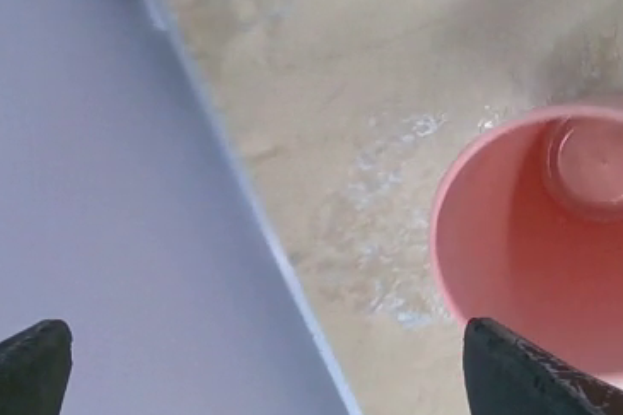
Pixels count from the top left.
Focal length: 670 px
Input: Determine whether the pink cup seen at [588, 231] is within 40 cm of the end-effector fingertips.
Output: yes
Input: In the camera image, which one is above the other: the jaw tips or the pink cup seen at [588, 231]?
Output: the pink cup seen at [588, 231]
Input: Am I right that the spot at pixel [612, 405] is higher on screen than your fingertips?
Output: no
